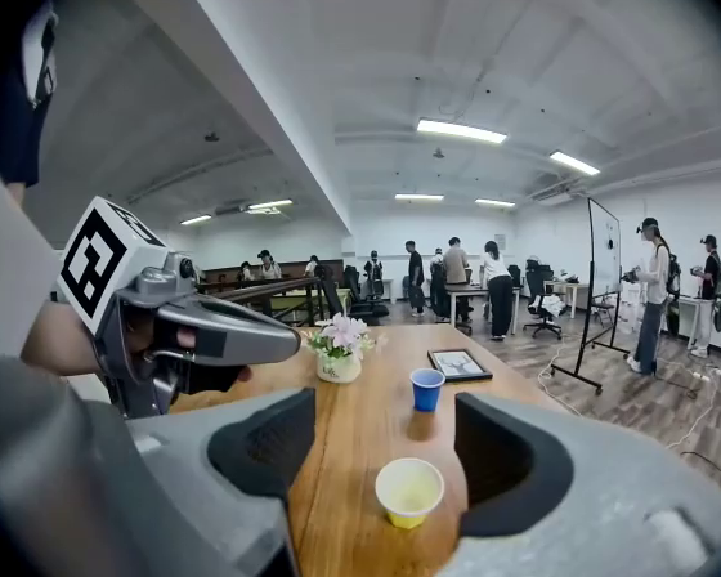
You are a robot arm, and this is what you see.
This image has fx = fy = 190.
Looking at the blue cup at column 426, row 388 and the tablet at column 460, row 366, the one further back is the tablet.
The surface at column 227, row 191 and the surface at column 446, row 463 sit about 6.2 m from each other.
In the real scene, the surface at column 420, row 201 and the surface at column 444, row 383 are separated by 6.1 m, point to point.
From the camera's viewpoint, the farther of the surface at column 446, row 463 and the surface at column 232, row 178 is the surface at column 232, row 178.
Between the surface at column 420, row 201 and the surface at column 227, row 191, the greater distance from the camera belongs to the surface at column 420, row 201.
The z-distance from the camera to the surface at column 245, row 188 is 4.4 m.
Between the surface at column 444, row 383 and the surface at column 290, row 135, the lens is nearest to the surface at column 444, row 383.
The surface at column 290, row 135 lies at a distance from the tablet at column 460, row 366 of about 2.0 m.
